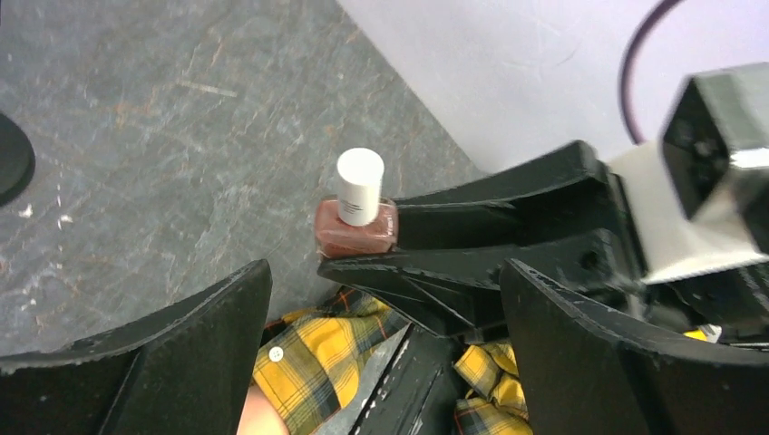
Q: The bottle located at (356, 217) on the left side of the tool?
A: Yes
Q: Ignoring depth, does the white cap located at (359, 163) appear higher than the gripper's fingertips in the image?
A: Yes
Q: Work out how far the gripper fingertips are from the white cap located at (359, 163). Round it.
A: About 4 cm
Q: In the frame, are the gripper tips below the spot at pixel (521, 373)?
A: No
